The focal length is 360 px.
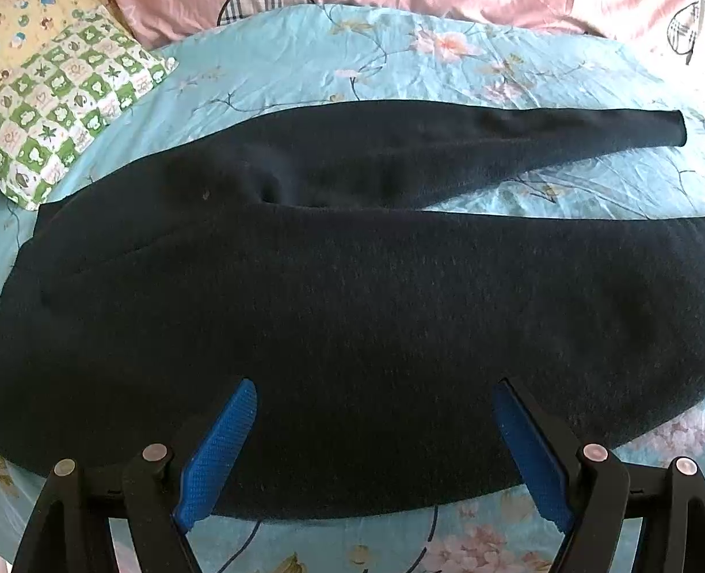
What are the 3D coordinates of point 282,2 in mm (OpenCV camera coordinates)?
(-128, -484, 458)

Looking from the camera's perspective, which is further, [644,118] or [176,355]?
[644,118]

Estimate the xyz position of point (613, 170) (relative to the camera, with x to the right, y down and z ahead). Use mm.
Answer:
(217, -97, 227)

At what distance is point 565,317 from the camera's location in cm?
15.1

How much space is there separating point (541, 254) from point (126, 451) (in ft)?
0.783

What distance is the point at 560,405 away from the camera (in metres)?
0.130

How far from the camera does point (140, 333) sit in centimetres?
17.2

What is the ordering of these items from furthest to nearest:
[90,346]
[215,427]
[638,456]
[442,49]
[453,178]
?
[442,49]
[453,178]
[90,346]
[638,456]
[215,427]

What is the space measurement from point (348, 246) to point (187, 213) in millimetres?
113

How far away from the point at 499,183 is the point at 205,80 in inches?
16.58

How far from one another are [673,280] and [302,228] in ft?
0.730

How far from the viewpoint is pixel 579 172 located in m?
0.232

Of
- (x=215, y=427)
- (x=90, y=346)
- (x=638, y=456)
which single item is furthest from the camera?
(x=90, y=346)

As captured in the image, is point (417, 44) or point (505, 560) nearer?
point (505, 560)

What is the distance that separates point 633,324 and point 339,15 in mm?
580

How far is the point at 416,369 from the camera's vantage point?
0.149 meters

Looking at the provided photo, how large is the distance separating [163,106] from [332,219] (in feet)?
1.232

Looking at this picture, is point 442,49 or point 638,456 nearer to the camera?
point 638,456

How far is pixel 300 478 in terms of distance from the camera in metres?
0.131

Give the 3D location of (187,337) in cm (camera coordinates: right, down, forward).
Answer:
(-8.5, 2.6, 16.8)

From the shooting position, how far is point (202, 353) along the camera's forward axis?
0.534 ft

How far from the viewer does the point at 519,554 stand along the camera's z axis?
0.102 m

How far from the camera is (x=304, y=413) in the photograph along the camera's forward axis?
14.4cm
